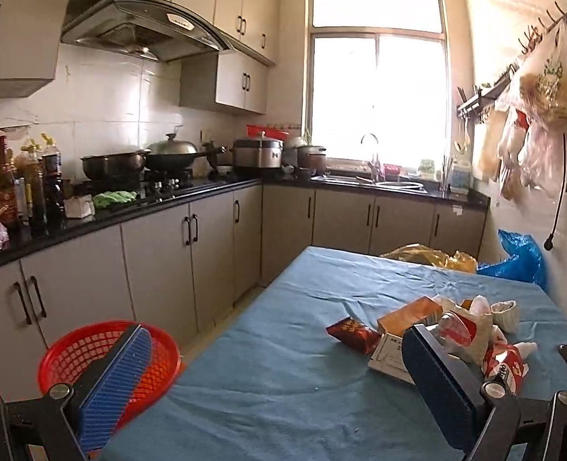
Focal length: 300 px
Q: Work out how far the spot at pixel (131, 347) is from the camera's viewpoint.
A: 3.5 inches, roughly.
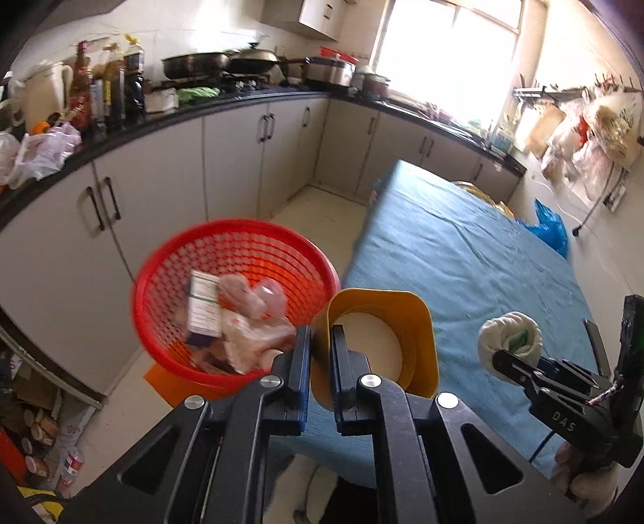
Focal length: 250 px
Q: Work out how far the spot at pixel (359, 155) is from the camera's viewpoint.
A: 62.8 inches, roughly.
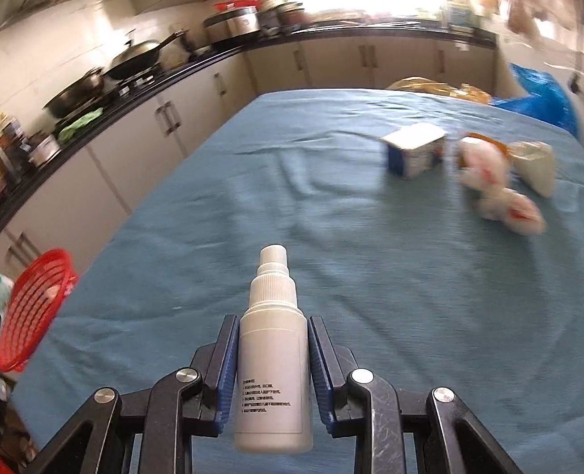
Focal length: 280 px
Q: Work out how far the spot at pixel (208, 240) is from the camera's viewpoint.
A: 9.8 inches, roughly.
